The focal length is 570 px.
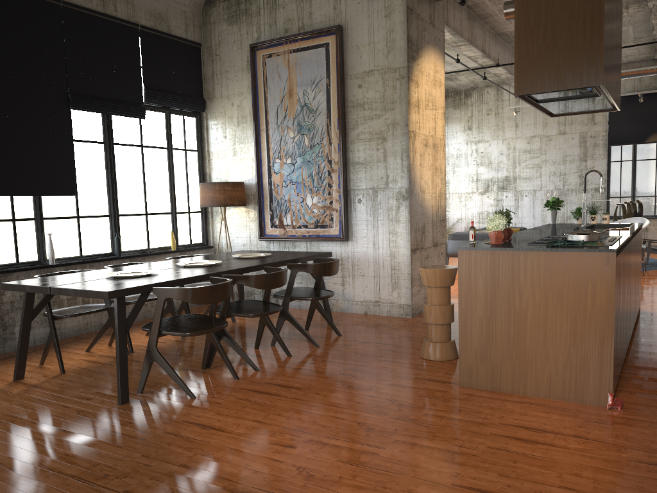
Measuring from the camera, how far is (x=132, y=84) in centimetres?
840

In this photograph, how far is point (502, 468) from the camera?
355 cm

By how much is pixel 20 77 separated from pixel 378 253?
5171 mm

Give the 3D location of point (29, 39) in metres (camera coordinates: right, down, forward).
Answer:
(-3.71, -2.79, 7.05)

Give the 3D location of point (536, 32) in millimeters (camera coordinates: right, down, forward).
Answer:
(1656, -1853, 4536)

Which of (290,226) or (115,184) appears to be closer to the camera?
(115,184)

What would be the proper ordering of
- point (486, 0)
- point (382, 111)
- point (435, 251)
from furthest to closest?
point (486, 0) → point (435, 251) → point (382, 111)

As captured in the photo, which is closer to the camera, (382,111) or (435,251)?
(382,111)

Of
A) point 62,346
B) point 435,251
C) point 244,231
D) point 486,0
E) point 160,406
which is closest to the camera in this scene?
point 160,406

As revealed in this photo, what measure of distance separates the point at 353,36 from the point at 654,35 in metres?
6.57

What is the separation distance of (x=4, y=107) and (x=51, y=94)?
67 cm

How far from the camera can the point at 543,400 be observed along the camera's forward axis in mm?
4712

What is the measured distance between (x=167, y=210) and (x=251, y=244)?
1462 millimetres

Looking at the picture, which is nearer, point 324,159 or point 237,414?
point 237,414

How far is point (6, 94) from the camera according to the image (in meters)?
6.84

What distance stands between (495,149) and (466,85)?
2235 mm

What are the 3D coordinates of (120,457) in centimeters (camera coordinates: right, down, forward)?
(-142, 132, 389)

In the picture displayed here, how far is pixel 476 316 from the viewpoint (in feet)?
16.3

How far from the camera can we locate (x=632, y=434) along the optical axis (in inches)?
157

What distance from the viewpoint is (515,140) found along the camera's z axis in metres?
17.9

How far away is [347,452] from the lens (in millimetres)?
3845

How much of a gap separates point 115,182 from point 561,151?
540 inches

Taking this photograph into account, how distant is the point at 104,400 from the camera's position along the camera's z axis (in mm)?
5065
